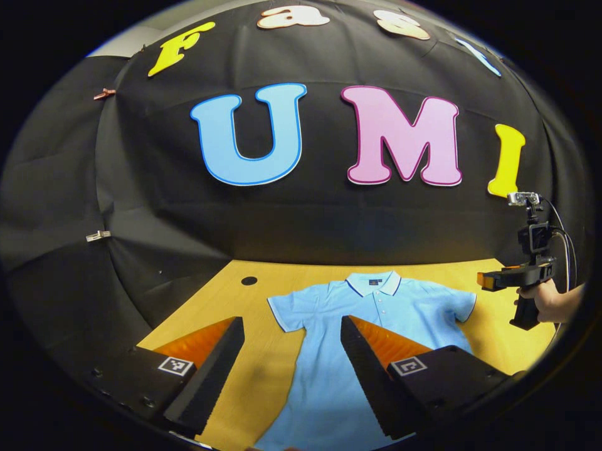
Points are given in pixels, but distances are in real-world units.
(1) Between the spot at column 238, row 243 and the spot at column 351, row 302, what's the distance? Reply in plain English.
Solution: Between the spot at column 238, row 243 and the spot at column 351, row 302, the distance is 41.8 centimeters.
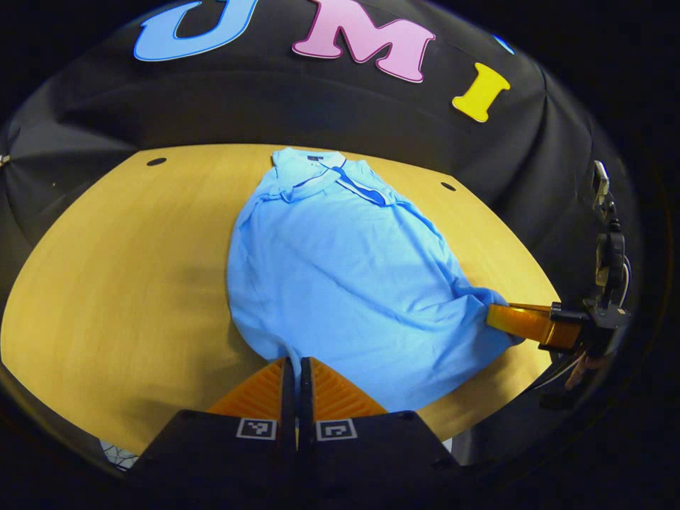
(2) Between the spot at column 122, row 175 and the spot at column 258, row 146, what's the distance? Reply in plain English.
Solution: Between the spot at column 122, row 175 and the spot at column 258, row 146, the distance is 37.5 centimeters.
